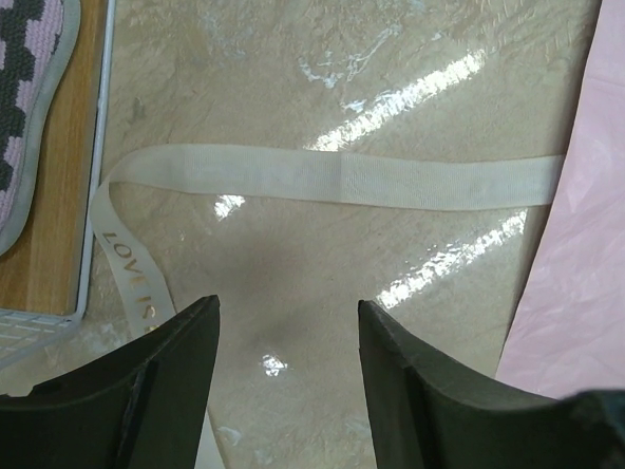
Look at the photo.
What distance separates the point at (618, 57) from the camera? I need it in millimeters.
about 210 millimeters
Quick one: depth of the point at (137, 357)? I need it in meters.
about 0.089 meters
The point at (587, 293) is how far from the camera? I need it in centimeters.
about 22.1 centimeters
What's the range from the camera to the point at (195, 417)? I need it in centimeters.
about 11.4 centimeters
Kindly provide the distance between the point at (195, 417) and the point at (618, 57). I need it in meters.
about 0.255 meters
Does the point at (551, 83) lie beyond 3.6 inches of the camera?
yes
